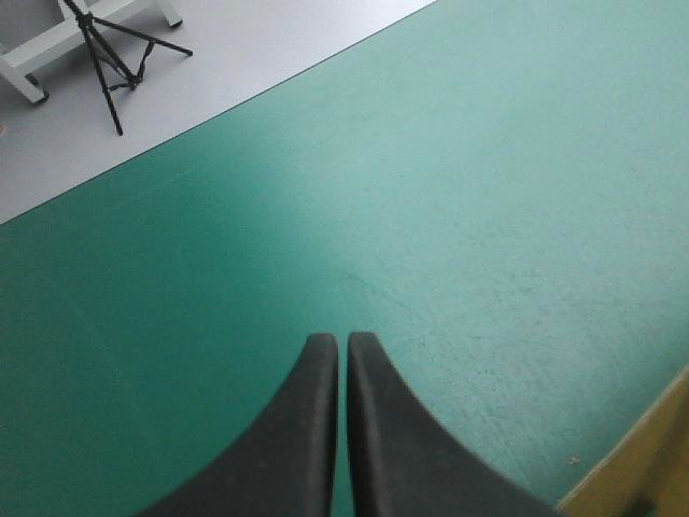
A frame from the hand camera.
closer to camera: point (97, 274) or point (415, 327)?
Point (415, 327)
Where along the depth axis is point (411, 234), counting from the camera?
Around 45.9 cm
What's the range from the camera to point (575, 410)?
Around 37.1 cm
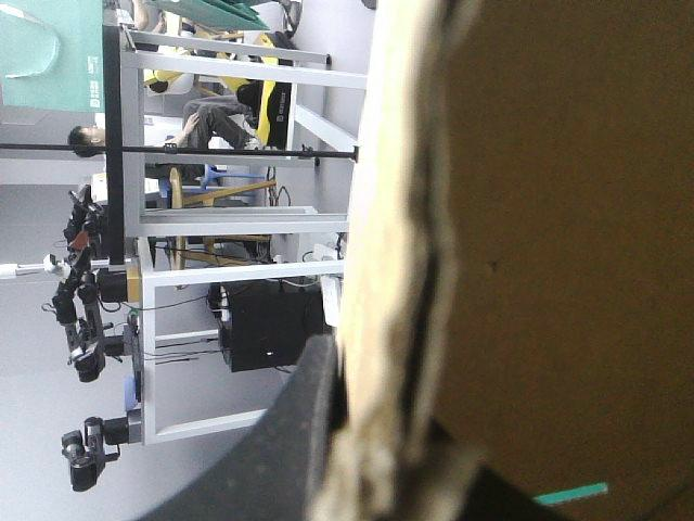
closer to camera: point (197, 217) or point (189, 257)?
Point (197, 217)
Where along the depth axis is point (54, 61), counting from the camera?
Around 189.0 cm
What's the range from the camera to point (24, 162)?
Around 496.1 cm
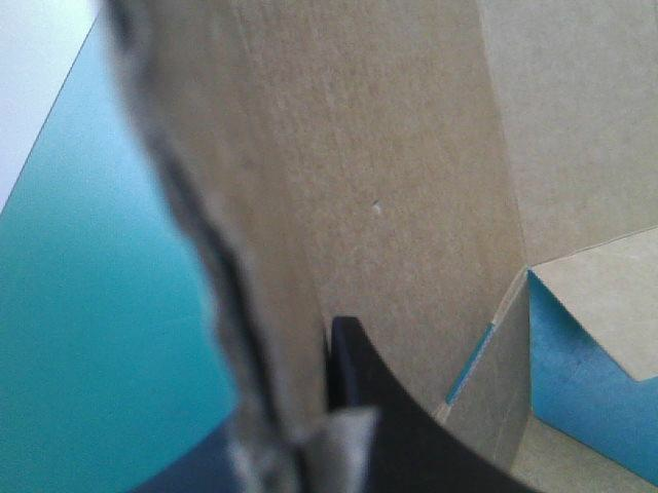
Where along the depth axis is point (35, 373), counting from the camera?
Around 46.2 cm
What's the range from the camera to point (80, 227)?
Around 46.9 cm
